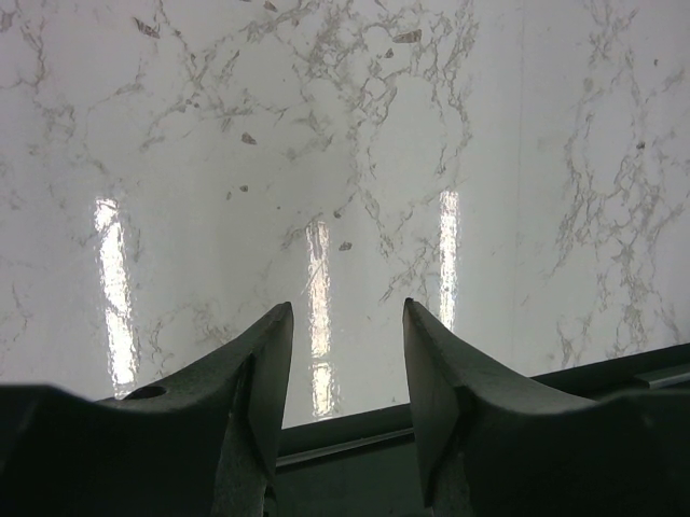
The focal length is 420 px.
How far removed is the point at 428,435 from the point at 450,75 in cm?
31.1

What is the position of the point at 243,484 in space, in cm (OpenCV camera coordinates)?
(-2.1, 4.4, 8.2)

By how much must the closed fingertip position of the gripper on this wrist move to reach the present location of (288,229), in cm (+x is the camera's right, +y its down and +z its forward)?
(-4.4, -4.1, 15.8)

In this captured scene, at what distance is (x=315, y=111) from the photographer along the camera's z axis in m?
0.30

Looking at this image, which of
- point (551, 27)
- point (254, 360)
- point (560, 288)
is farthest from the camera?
point (560, 288)

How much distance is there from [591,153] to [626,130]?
0.177ft

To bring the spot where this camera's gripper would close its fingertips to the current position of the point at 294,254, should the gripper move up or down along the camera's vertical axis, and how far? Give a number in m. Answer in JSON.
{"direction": "up", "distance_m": 0.023}

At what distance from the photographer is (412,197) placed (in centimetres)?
34.1

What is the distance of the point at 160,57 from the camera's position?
0.26 m

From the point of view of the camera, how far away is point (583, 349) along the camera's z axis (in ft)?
1.44

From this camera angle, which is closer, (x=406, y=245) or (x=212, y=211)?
(x=212, y=211)

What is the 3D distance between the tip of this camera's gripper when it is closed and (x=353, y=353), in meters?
0.20

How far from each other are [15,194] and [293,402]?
228 mm

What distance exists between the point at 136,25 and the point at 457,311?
0.32 metres

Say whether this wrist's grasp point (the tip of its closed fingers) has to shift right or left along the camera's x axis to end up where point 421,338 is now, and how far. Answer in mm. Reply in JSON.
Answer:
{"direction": "right", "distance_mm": 20}

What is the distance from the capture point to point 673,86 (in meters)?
0.44

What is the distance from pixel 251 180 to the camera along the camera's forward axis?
0.962 feet

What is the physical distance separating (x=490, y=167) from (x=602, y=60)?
16.5 cm

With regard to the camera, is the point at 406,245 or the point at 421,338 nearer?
the point at 421,338

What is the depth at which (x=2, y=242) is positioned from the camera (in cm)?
24.5

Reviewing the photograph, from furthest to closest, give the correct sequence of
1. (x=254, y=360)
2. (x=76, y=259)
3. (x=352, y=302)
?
1. (x=352, y=302)
2. (x=76, y=259)
3. (x=254, y=360)

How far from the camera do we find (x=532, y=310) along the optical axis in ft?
1.33

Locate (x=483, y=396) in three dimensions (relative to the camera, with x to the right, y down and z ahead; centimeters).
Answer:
(2.2, 2.3, 7.0)

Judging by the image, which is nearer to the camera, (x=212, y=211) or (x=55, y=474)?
(x=55, y=474)

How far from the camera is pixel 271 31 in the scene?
0.29 metres

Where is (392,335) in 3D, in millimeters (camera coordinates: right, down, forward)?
(35, 63, 351)

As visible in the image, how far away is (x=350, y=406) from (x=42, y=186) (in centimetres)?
26.4
